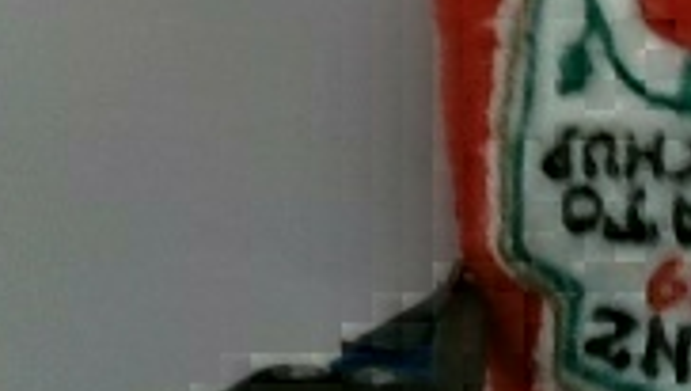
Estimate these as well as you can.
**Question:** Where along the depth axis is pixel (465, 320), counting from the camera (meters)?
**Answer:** around 0.145 m

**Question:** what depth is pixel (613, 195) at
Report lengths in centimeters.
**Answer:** around 14.5 cm

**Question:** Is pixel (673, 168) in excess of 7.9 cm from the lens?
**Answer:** yes

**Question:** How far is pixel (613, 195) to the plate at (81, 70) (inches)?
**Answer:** around 3.5 in

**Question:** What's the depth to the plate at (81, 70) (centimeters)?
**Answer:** around 19.0 cm

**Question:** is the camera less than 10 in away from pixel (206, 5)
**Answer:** yes

